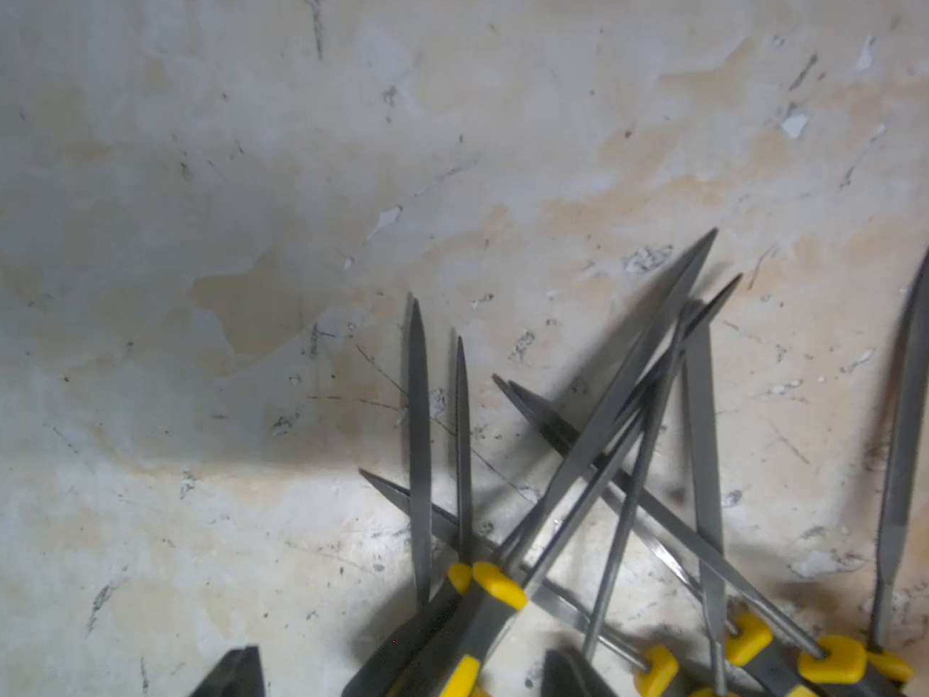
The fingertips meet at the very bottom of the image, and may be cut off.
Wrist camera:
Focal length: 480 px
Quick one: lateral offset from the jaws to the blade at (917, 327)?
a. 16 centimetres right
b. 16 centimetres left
a
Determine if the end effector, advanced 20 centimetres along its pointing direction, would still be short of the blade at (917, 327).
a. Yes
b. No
b
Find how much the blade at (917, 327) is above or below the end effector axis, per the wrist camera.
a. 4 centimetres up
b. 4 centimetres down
a
